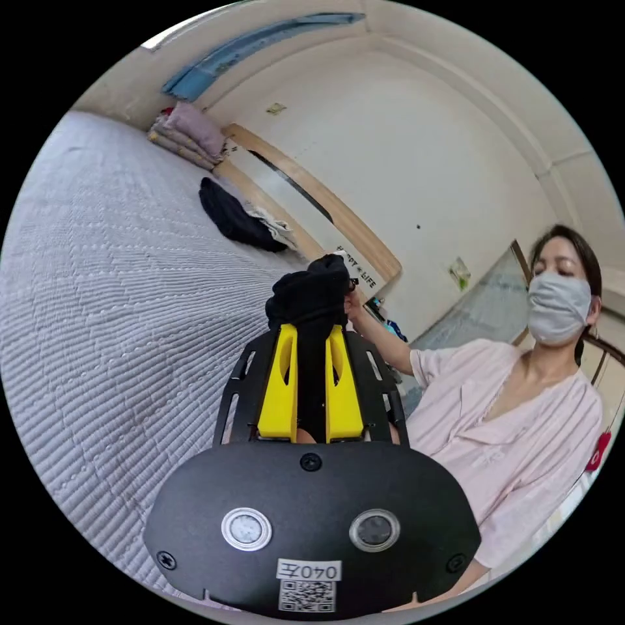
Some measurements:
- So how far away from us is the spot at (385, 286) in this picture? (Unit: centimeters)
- I'd say 145.4 cm.
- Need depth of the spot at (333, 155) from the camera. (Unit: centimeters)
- 122.7 cm, roughly.
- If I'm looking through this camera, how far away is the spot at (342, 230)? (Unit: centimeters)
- Somewhere near 135.6 cm.
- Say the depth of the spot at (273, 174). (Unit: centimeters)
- It's roughly 130.1 cm from the lens.
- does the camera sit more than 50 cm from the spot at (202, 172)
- Yes.
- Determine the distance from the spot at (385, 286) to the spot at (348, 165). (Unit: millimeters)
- They're about 1101 mm apart.
